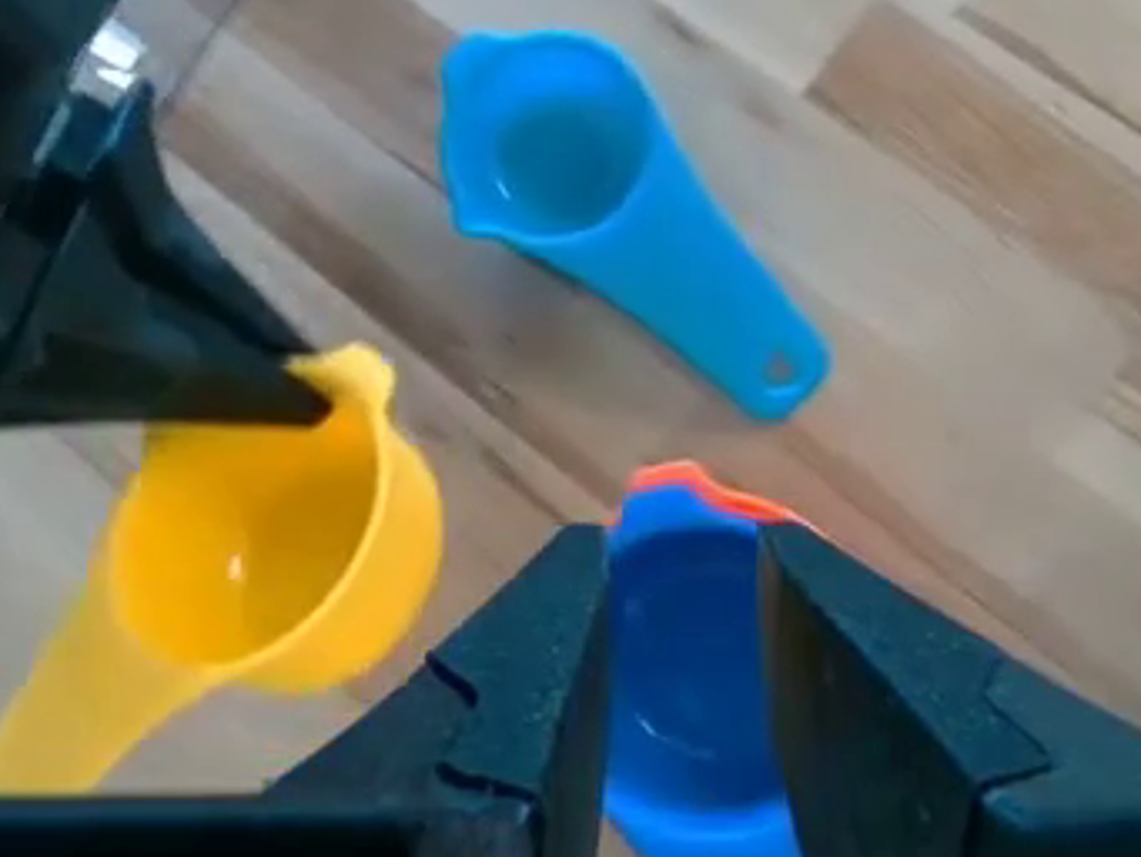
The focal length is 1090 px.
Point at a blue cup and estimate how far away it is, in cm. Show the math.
Position in the image: (573, 182)
Opposite edges: (443, 81), (791, 301)
Apparent span = sqrt((791 - 443)^2 + (301 - 81)^2) = 412 px
True span ≈ 11.8 cm
Depth = focal length * true span / apparent span = 1090 * 11.8 / 412 = 31.2 cm
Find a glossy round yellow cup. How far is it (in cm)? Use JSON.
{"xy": [269, 560], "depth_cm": 25.4}
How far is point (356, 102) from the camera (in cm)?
35.4
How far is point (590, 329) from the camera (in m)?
0.330
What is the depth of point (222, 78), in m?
0.365
